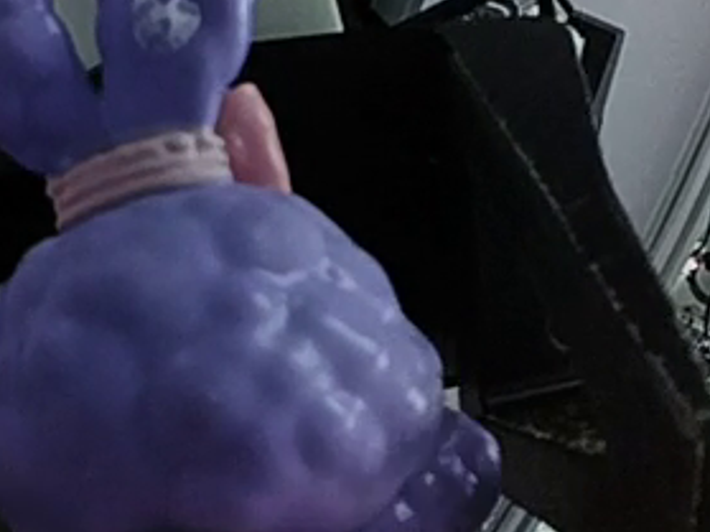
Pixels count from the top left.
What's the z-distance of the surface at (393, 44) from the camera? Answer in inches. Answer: 4.8 inches.
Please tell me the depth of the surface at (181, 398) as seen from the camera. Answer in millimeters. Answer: 66 millimeters.
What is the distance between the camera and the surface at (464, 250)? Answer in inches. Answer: 5.0 inches.
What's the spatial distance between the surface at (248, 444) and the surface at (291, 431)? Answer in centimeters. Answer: 0.4 centimeters.
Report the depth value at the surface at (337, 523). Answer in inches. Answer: 2.8 inches.
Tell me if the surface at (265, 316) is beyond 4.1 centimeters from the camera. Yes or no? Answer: Yes.
